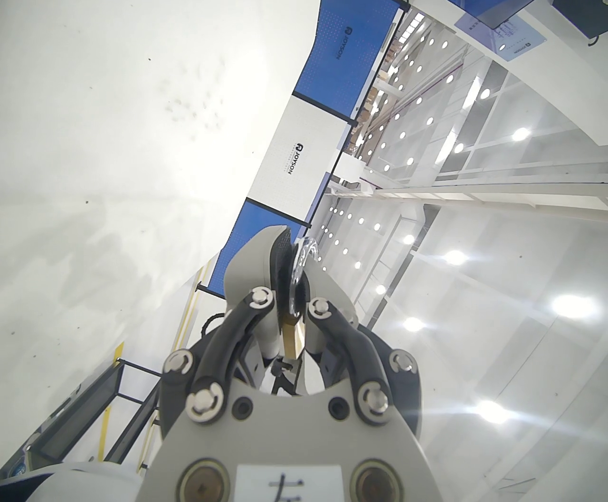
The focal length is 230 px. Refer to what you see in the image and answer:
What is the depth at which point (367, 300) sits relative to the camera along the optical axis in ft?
31.43

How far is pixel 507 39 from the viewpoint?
2.20m

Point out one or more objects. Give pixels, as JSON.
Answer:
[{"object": "silver shackle", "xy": [305, 254]}]

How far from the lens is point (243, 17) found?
184 millimetres

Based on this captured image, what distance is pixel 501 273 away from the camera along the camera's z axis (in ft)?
19.51

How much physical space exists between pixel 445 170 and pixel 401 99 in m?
4.39

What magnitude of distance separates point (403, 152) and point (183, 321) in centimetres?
948.3

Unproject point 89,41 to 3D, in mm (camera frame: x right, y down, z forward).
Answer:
(-87, -88, 84)

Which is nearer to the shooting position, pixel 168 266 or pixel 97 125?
pixel 97 125

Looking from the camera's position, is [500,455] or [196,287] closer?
[196,287]

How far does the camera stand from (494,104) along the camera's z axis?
6.17 m

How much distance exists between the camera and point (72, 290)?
150 mm

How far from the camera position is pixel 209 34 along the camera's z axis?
0.15 meters

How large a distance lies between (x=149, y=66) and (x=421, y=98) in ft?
36.86

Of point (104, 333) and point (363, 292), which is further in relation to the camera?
point (363, 292)

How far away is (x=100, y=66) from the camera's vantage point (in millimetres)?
95

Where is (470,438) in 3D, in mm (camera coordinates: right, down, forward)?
(4775, 5108, 5694)

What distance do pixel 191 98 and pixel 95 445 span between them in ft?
9.90
